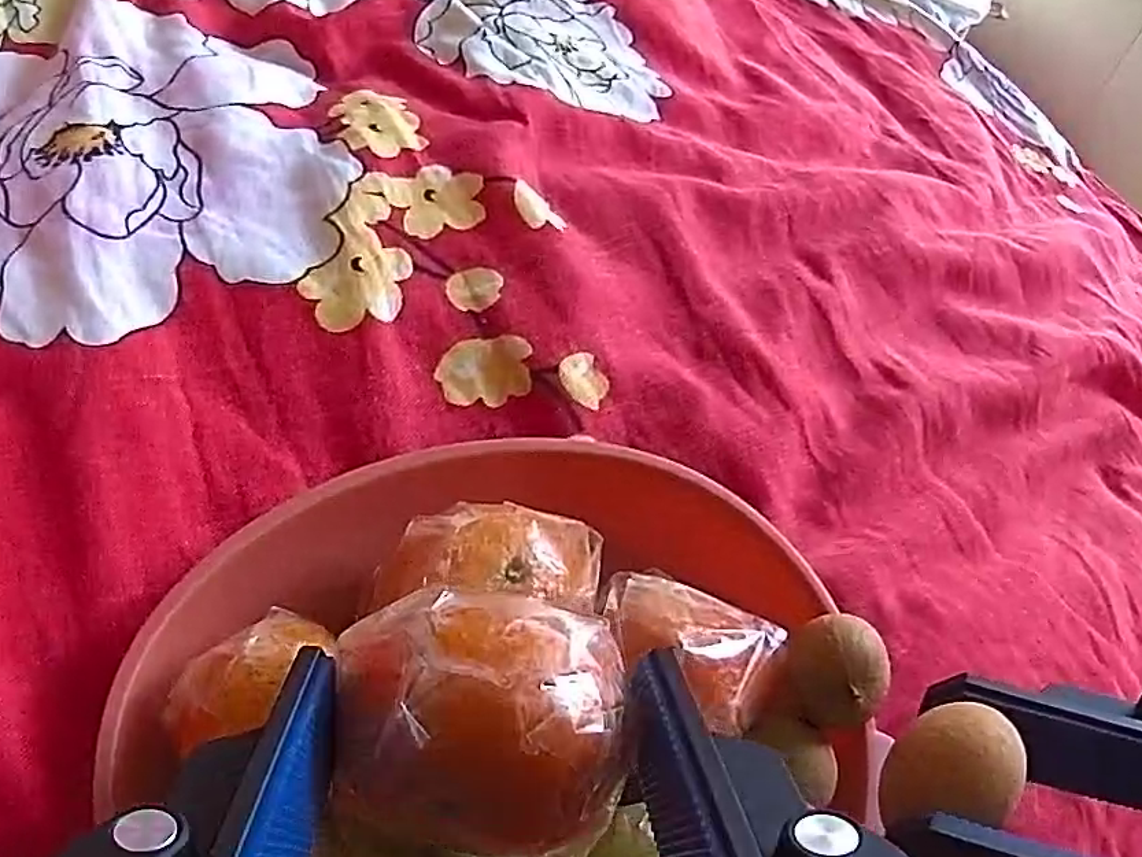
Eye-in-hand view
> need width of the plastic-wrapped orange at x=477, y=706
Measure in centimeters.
About 3.9 cm.
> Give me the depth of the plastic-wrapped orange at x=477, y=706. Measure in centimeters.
About 10.7 cm.
